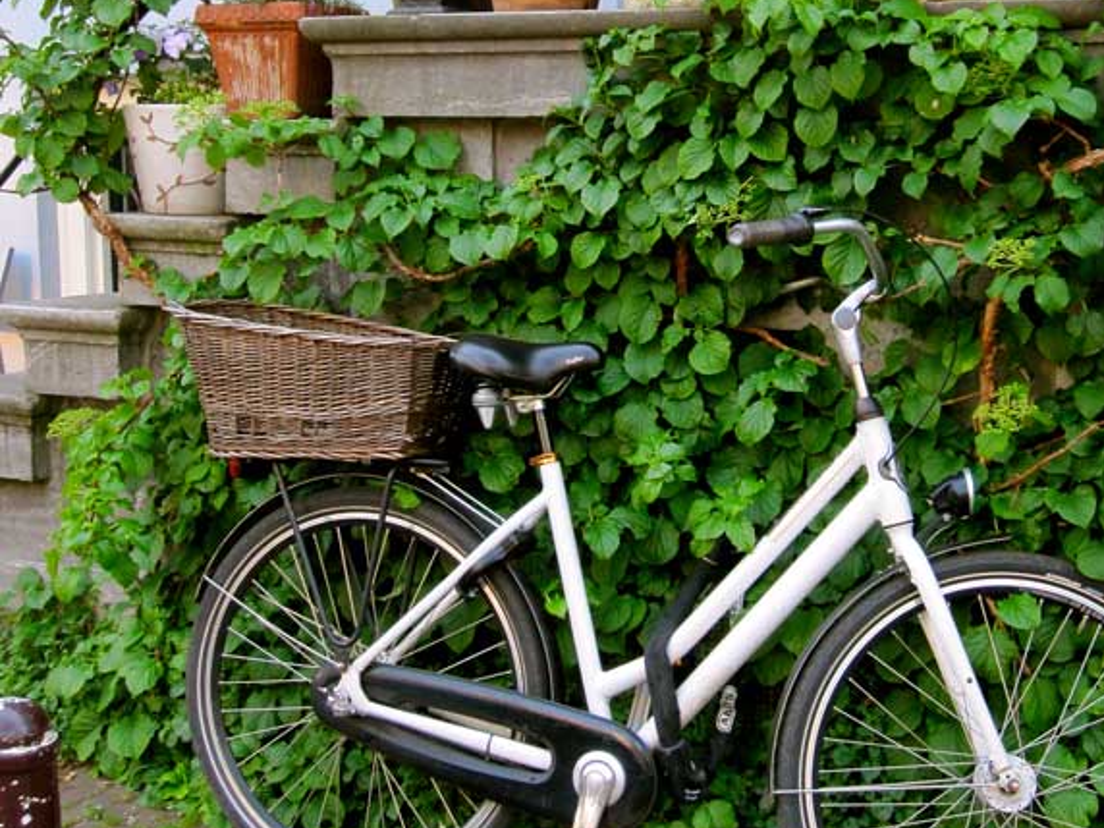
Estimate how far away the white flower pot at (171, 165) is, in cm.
394.3
